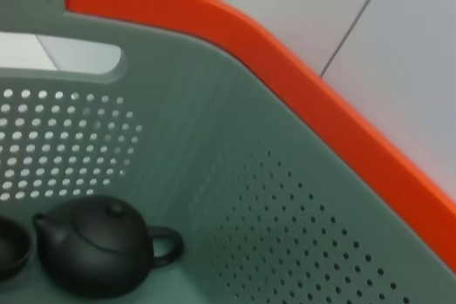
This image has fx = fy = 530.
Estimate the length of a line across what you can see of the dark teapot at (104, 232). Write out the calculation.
True size ~ 7.3 cm
Edges: (91, 196), (128, 292)
Size in pixels = sqrt((128 - 91)**2 + (292 - 196)**2) = 103 px
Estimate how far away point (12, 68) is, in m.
0.299
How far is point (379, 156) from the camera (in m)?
0.285
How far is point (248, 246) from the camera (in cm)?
36.4
